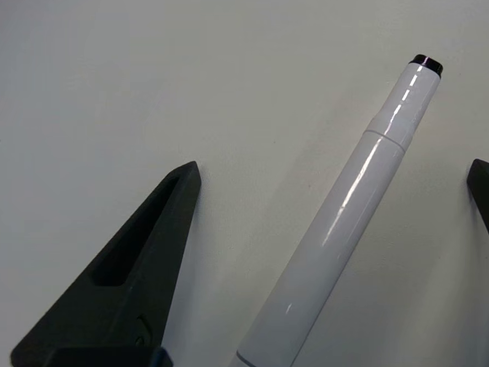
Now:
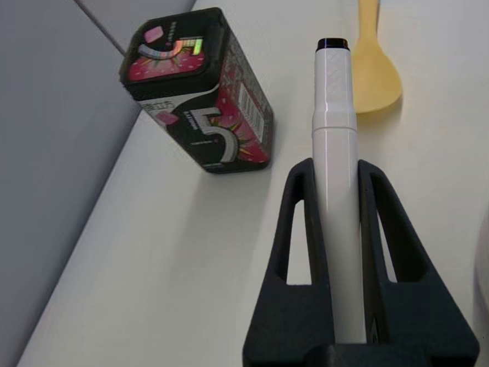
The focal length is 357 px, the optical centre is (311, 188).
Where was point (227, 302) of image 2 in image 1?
out of view
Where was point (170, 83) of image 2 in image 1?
out of view
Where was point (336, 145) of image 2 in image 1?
moved
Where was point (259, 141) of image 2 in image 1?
out of view
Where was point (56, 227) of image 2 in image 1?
out of view
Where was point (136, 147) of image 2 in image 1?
out of view
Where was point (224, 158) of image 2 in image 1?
out of view
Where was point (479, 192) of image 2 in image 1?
out of view
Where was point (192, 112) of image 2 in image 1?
out of view
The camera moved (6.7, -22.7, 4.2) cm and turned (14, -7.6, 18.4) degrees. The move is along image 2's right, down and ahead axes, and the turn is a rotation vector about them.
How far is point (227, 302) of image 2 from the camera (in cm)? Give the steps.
Same point in image 1: out of view, so can't triangulate
Estimated depth ≈ 18.4 cm
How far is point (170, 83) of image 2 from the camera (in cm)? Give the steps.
Same point in image 1: out of view, so can't triangulate
Estimated depth ≈ 14.2 cm
